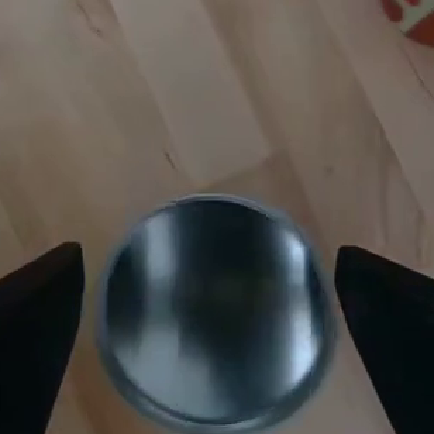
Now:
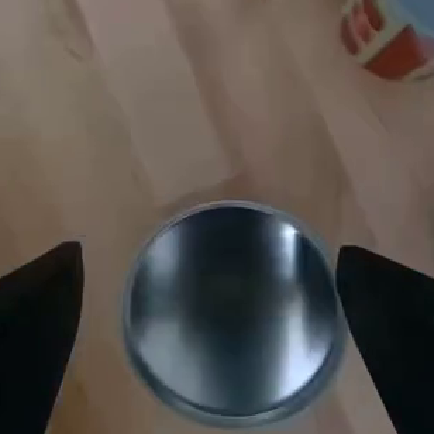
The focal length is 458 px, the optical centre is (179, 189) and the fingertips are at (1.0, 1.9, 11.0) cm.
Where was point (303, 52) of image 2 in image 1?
[341, 22]
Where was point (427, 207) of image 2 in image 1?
out of view
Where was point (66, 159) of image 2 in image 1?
[91, 144]
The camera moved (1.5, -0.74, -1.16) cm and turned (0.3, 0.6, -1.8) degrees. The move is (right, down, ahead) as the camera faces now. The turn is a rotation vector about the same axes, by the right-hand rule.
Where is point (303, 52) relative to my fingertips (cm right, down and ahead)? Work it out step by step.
Match in image 1: (341, 22)
Lens distortion: small
Corrected for the turn = (341, 22) rotated by (-0.3, -0.6, 1.8) degrees = (340, 30)
Shift in x = 340 − 303 = 37 px
Pixels from centre = 340 − 179 = 161 px
Depth = (focal length × move right − pixels from centre × move ahead) ÷ shift = (458 × 1.5 − 161 × (-1.16)) ÷ 37 = (687 − (-186.76)) ÷ 37 = 873.76 ÷ 37 = 23.6 cm
Right of the camera = (x − centre x) × depth ÷ focal length = (303 − 179) × 23.6 ÷ 458 = 6.4 cm
Down from the camera = (y − centre y) × depth ÷ focal length = (52 − 189) × 23.6 ÷ 458 = -7.1 cm
Offset = (right, down, depth) − fingertips = (6.4, -7.1, 23.6) − (1.0, 1.9, 11.0) = (5.4, -9.0, 12.6) cm
Would the fingertips close on that exact spot? no
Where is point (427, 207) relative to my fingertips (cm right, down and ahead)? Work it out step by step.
Match in image 1: out of view, so can't triangulate
Estimated depth ≈ 22.0 cm
Right of the camera = (x − centre x) × depth ÷ focal length = (427 − 179) × 22.0 ÷ 458 = 11.9 cm
Down from the camera = (y − centre y) × depth ÷ focal length = (207 − 189) × 22.0 ÷ 458 = 0.9 cm
Offset = (right, down, depth) − fingertips = (11.9, 0.9, 22.0) − (1.0, 1.9, 11.0) = (10.9, -1.0, 11.0) cm
Would the fingertips close on that exact spot? no
